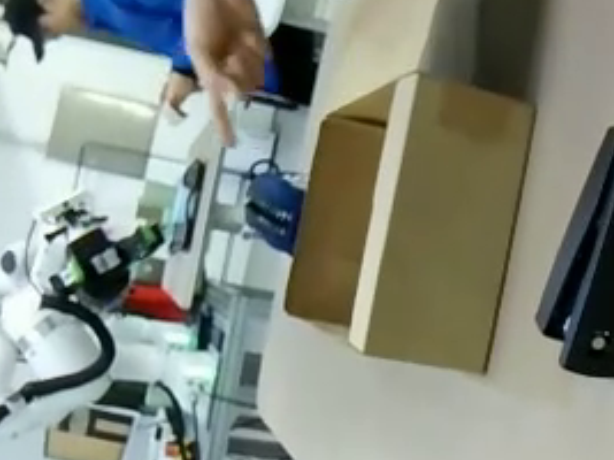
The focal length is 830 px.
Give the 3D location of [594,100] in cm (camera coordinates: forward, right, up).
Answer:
(46.6, 16.7, 7.8)

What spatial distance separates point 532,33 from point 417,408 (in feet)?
0.967

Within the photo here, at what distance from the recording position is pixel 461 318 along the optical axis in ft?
1.722

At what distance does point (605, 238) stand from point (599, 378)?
7.9 centimetres

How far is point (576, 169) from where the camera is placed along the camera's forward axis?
0.473m

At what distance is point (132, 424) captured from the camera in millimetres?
3263

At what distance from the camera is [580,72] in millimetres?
488

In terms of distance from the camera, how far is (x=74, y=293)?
1.078m

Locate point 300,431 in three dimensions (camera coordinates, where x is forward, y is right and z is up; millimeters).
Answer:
(957, -10, -234)

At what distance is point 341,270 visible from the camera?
74.8 cm

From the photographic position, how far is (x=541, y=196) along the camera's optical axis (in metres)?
0.506

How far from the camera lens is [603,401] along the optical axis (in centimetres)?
39.7

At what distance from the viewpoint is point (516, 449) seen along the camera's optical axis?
0.472m

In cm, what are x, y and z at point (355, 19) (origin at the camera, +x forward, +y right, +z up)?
(74.2, 4.2, 19.1)
